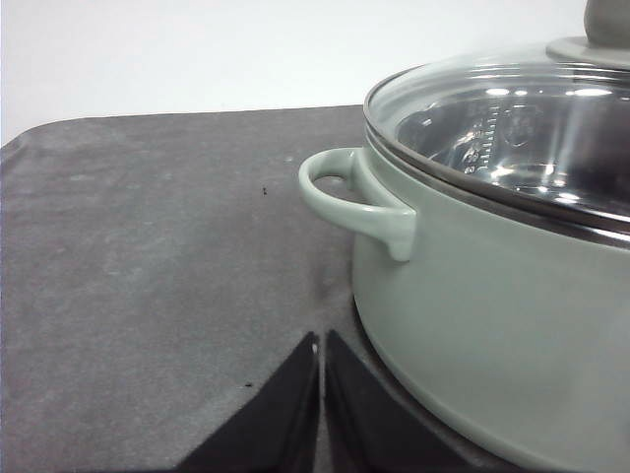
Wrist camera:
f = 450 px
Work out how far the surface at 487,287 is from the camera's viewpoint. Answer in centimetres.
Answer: 16.3 centimetres
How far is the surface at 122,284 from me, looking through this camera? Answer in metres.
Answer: 0.346 metres
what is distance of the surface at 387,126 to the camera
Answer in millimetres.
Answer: 236 millimetres
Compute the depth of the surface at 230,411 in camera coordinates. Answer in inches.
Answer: 9.8 inches
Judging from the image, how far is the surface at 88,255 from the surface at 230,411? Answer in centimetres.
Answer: 21.5 centimetres
